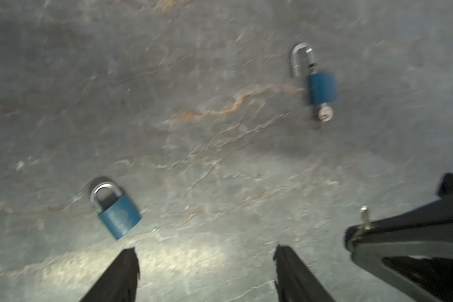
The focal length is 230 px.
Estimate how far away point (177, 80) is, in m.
0.220
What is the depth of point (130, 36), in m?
0.203
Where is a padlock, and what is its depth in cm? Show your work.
Location: (121, 215)
Edges: (96, 185), (131, 229)
Span in pixels = sqrt((131 - 96)^2 + (229 - 185)^2) = 56 px
Real span ≈ 4.3 cm
Depth = focal length * real span / span in pixels = 230 * 4.3 / 56 = 17.7 cm
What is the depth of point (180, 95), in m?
0.220
